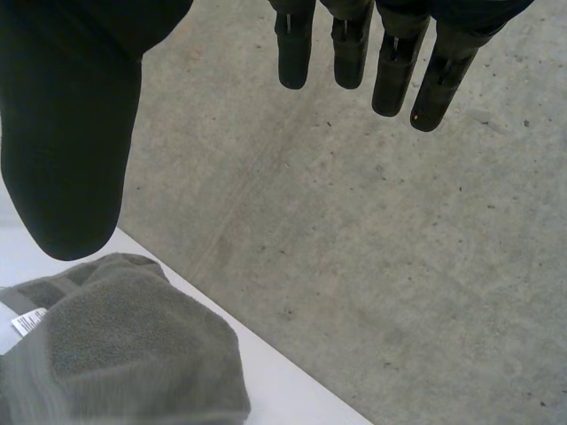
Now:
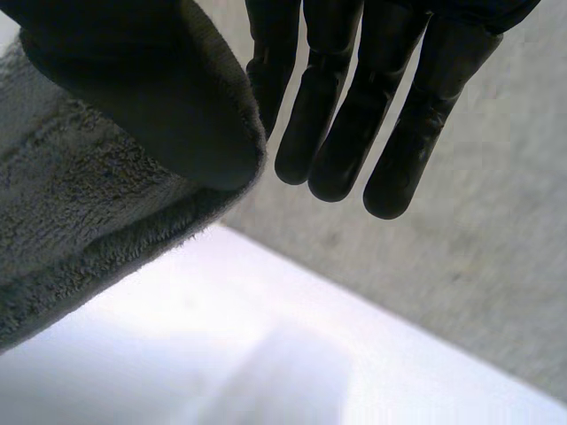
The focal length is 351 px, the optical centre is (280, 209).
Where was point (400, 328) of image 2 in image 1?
[334, 403]
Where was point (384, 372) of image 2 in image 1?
out of view
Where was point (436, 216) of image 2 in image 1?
[377, 311]
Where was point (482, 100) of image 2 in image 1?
[425, 224]
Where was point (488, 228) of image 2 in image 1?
[417, 328]
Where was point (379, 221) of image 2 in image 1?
[330, 307]
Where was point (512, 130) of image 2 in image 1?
[444, 253]
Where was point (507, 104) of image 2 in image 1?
[442, 231]
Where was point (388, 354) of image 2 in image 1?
out of view
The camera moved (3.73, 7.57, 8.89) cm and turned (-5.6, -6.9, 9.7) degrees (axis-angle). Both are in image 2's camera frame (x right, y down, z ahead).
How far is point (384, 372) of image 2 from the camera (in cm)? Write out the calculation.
In image 1: out of view, so can't triangulate
Depth: about 45.9 cm
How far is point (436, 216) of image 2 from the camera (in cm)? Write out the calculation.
In image 1: (377, 311)
Lens distortion: small
Corrected for the turn = (377, 311) rotated by (5.6, 6.9, -9.7) degrees = (435, 257)
Shift in y = 257 - 216 = 41 px
Pixels from centre = 257 - 209 = 48 px
Depth = (focal length * move down - pixels from centre * move ahead) / shift = (351 * 7.57 - 48 * 8.89) / 41 = (2657.07 - 426.72) / 41 = 2230.35 / 41 = 54.4 cm
